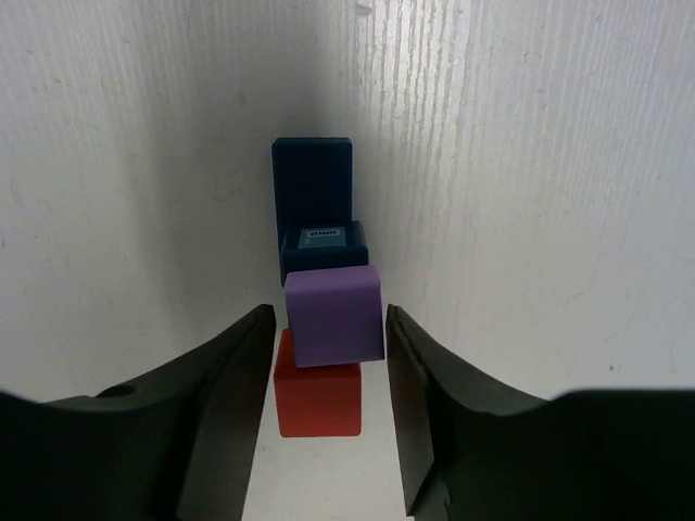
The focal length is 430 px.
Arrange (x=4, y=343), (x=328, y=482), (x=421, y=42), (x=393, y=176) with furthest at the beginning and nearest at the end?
(x=328, y=482), (x=4, y=343), (x=393, y=176), (x=421, y=42)

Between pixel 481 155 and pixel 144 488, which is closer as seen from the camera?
pixel 144 488

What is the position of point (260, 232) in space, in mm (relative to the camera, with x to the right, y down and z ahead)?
(-38, -15, 183)

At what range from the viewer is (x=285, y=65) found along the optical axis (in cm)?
15.6

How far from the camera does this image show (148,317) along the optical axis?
0.653 feet

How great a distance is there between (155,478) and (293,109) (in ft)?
0.447

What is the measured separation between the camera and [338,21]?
15.1 cm

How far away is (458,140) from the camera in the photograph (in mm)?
169

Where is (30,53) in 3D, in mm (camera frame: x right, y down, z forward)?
(-114, -77, 152)

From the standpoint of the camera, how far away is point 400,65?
15.7 cm

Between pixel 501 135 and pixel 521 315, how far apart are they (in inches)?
3.43

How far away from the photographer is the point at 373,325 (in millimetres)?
134

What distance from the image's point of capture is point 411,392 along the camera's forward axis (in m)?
0.095

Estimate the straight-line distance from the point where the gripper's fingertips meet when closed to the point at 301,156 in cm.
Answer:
5.9

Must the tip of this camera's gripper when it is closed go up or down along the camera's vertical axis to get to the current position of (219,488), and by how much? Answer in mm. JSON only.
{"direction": "down", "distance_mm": 30}

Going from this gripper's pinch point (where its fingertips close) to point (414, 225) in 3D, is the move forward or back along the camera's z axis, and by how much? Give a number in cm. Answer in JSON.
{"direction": "forward", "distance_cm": 3.4}

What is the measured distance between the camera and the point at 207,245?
185 millimetres

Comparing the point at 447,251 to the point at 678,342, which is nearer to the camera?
the point at 447,251

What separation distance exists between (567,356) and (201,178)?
19.5cm

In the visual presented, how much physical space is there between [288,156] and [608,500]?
146mm

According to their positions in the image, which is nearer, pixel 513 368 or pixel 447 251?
pixel 447 251

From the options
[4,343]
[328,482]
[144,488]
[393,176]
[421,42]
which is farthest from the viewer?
[328,482]

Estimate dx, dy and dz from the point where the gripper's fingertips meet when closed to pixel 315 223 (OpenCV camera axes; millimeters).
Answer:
(-6, -34, 18)

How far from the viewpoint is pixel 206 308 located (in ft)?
0.650

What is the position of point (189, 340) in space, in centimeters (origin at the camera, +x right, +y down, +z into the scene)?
(-7.7, 3.5, 20.5)

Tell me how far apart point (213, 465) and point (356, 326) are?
0.061 meters

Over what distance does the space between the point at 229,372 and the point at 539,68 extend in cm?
15.4
